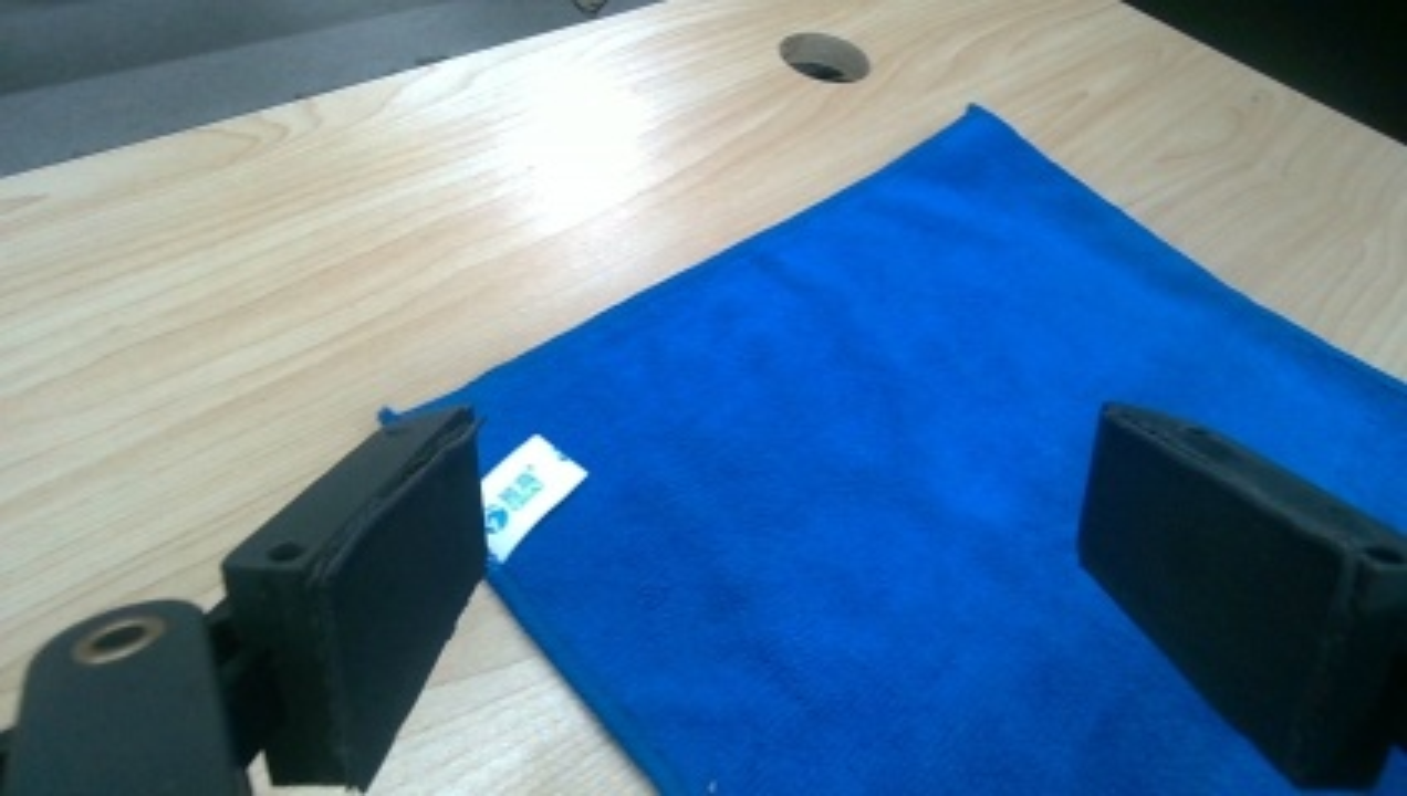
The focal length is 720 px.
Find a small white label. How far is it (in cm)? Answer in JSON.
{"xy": [529, 492], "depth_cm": 20.5}
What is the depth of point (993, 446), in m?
0.24
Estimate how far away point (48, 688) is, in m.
0.05
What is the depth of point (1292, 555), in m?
0.07
